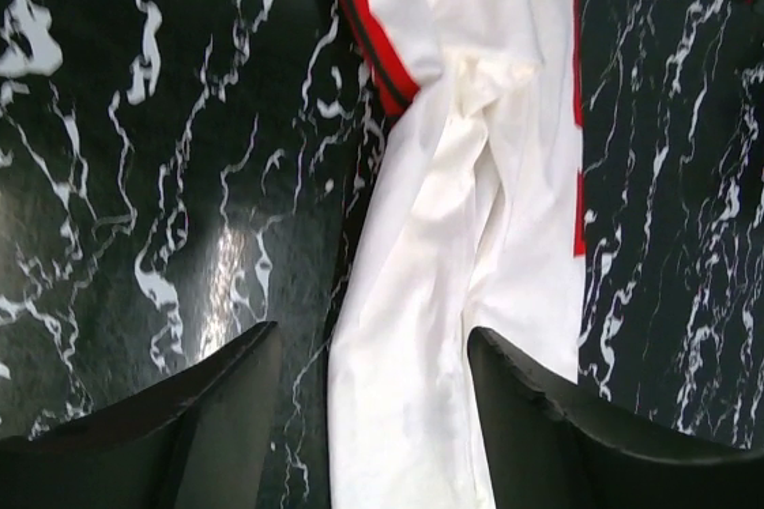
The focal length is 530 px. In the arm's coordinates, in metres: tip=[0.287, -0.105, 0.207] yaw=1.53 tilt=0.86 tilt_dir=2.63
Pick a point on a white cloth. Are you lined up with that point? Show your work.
White cloth: at (463, 22)
Where the gripper would land if lowered vertically: (228, 267)
Gap right in the image: about 0.145 m
Gap up in the image: about 0.156 m
Image right, in the arm's axes = (cos(yaw), sin(yaw)) = (cos(1.53), sin(1.53)) = (0.041, 0.999)
Image up, in the arm's axes = (-sin(yaw), cos(yaw)) = (-0.999, 0.041)
Move = gap right * image right + gap up * image up = 0.145 * (0.041, 0.999) + 0.156 * (-0.999, 0.041) = (-0.150, 0.151) m
New position = tip + move = (0.287, -0.105) + (-0.150, 0.151) = (0.137, 0.046) m
Distance to move = sqrt((-0.150)^2 + 0.151^2) = 0.213 m
Lined up (within 0.02 m)? 0.213 >= 0.02, so no
